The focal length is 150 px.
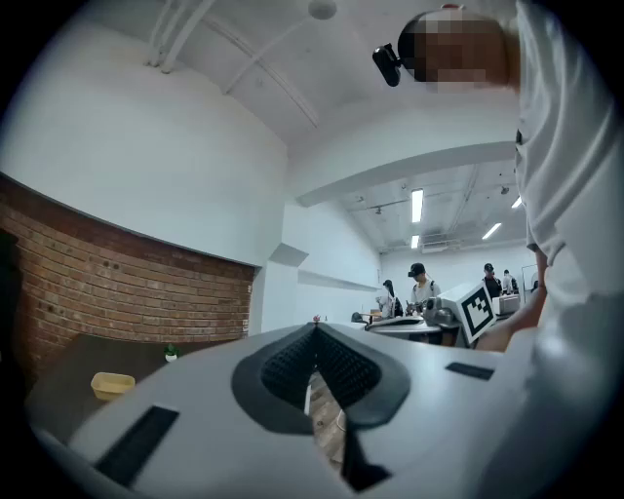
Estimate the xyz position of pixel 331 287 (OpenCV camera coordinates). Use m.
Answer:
(0.341, 0.642, 2.514)

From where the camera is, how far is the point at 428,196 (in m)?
2.550

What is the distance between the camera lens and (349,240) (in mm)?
3090

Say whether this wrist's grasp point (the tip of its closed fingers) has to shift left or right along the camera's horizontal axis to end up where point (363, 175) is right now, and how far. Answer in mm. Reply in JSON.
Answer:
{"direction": "right", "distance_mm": 415}

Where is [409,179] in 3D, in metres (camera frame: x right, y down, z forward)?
(1.803, -1.297, 2.252)

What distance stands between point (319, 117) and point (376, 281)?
4.648 meters

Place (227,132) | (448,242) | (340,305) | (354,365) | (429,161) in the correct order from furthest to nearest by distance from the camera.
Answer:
(448,242) > (340,305) > (227,132) > (429,161) > (354,365)

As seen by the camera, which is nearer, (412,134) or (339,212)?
(412,134)

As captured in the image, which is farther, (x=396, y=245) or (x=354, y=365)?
(x=396, y=245)

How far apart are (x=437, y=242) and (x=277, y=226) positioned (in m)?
5.401

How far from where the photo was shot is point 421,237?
14.131ft

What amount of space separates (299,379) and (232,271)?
4.200 ft

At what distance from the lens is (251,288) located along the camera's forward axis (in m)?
1.294

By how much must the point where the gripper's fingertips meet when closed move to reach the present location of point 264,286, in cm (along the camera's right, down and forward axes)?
(-40.6, 25.1, 109.3)

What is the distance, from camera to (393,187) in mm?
2472

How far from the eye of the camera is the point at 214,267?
104.1 centimetres

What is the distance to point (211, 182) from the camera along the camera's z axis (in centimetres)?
94.6

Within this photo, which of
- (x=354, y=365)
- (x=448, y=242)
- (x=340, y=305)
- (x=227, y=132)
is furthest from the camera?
(x=448, y=242)

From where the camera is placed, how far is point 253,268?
4.446 ft

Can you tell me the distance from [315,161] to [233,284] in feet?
4.747

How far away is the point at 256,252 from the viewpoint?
124.7 centimetres

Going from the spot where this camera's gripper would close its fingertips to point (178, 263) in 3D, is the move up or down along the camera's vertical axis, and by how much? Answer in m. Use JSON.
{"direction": "down", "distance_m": 0.039}

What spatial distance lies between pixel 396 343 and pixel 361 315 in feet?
12.681

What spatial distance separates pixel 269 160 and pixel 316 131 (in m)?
0.741

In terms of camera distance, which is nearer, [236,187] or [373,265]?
[236,187]

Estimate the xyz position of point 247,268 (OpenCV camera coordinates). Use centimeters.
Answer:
(-59.4, 16.8, 129.1)

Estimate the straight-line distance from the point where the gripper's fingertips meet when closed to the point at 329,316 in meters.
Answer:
2.480
